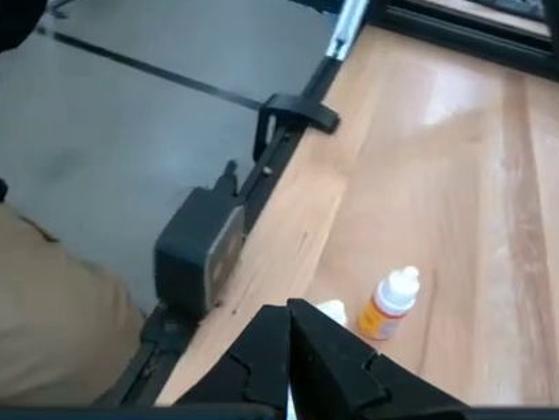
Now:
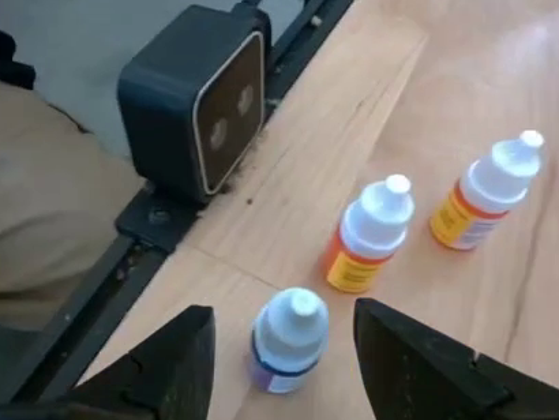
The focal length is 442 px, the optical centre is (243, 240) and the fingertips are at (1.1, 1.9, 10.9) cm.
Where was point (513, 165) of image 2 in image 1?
[402, 288]
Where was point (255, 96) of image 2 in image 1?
[237, 241]
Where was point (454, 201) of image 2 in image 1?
[372, 307]
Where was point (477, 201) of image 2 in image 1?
[385, 308]
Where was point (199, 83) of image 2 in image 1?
[209, 246]
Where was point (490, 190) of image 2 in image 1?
[392, 301]
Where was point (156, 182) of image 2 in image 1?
[168, 302]
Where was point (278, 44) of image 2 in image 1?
[243, 189]
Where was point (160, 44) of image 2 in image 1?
[180, 219]
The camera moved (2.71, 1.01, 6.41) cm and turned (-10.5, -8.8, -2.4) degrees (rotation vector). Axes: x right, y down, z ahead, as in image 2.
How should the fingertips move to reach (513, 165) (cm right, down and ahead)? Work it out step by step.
Match in image 1: (402, 288)
Lens distortion: small
Corrected for the turn = (402, 288) rotated by (10.5, 8.8, 2.4) degrees = (482, 216)
Disparity in y = 216 - 165 = 51 px
Pixels from centre = 216 - 240 = -24 px
Depth = (focal length · move down - pixels from centre · move ahead) / disparity = (442 · 1.01 - (-24) · 6.41) / 51 = (446.42 - (-153.84)) / 51 = 600.26 / 51 = 11.8 cm
Right of the camera = (x - centre x) · depth / focal length = (513 - 243) · 11.8 / 442 = 7.2 cm
Down from the camera = (y - centre y) · depth / focal length = (165 - 240) · 11.8 / 442 = -2.0 cm
From the fingertips = (right, down, depth) - fingertips = (7.2, -2.0, 11.8) - (1.1, 1.9, 10.9) = (6.1, -3.9, 0.9) cm
Between the fingers? no
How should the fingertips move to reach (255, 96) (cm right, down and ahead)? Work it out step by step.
Match in image 1: (237, 241)
Lens distortion: small
Corrected for the turn = (237, 241) rotated by (10.5, 8.8, 2.4) degrees = (308, 160)
Disparity in y = 160 - 96 = 64 px
Pixels from centre = 160 - 240 = -80 px
Depth = (focal length · move down - pixels from centre · move ahead) / disparity = (442 · 1.01 - (-80) · 6.41) / 64 = (446.42 - (-512.8)) / 64 = 959.22 / 64 = 15.0 cm
Right of the camera = (x - centre x) · depth / focal length = (255 - 243) · 15.0 / 442 = 0.4 cm
Down from the camera = (y - centre y) · depth / focal length = (96 - 240) · 15.0 / 442 = -4.9 cm
From the fingertips = (right, down, depth) - fingertips = (0.4, -4.9, 15.0) - (1.1, 1.9, 10.9) = (-0.7, -6.8, 4.1) cm
Between the fingers? no
